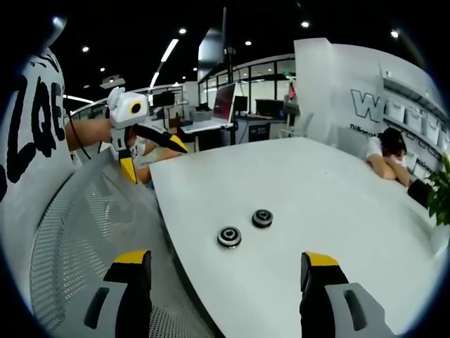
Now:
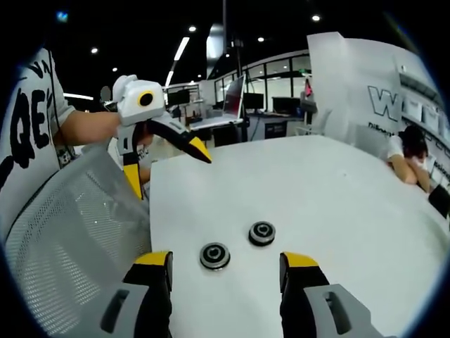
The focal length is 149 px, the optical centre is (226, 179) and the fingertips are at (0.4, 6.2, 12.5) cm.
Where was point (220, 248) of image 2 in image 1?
[234, 230]
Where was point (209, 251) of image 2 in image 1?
[225, 232]
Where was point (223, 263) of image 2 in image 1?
[237, 241]
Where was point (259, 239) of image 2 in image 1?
[261, 222]
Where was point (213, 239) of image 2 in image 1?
[226, 224]
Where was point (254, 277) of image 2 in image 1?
[261, 251]
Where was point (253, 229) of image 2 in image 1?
[256, 215]
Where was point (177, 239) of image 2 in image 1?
[191, 224]
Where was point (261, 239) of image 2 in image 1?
[262, 222]
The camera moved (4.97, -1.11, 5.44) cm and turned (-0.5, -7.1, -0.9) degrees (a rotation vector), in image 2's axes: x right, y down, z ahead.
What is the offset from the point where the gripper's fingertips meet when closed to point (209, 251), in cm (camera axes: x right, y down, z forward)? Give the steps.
Same point in image 1: (225, 232)
Lens distortion: small
With the camera's turn undone = (225, 232) rotated by (0.5, 7.1, 0.9) degrees = (243, 231)
Shift in x = 243 - 209 = 34 px
Pixels from centre = 243 - 226 = 17 px
Depth = (focal length · move right - pixels from centre · move ahead) / shift = (149 · 4.97 - 17 · 5.44) / 34 = (740.53 - 92.48) / 34 = 648.05 / 34 = 19.1 cm
Right of the camera ≈ -2.4 cm
Down from the camera ≈ 10.1 cm
Offset = (right, down, depth) - fingertips = (-2.4, 10.1, 19.1) - (0.4, 6.2, 12.5) = (-2.8, 3.9, 6.6) cm
If I closed now, would that point be between the fingertips? no
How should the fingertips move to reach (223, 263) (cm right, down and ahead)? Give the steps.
Same point in image 1: (237, 241)
Lens distortion: large, but it has little effect on this depth
With the camera's turn undone = (237, 241) rotated by (0.5, 7.1, 0.9) degrees = (255, 241)
Shift in x = 255 - 223 = 32 px
Pixels from centre = 255 - 226 = 29 px
Depth = (focal length · move right - pixels from centre · move ahead) / shift = (149 · 4.97 - 29 · 5.44) / 32 = (740.53 - 157.76) / 32 = 582.77 / 32 = 18.2 cm
Right of the camera ≈ -0.4 cm
Down from the camera ≈ 11.6 cm
Offset = (right, down, depth) - fingertips = (-0.4, 11.6, 18.2) - (0.4, 6.2, 12.5) = (-0.8, 5.4, 5.7) cm
If I closed now, would that point be between the fingertips? no
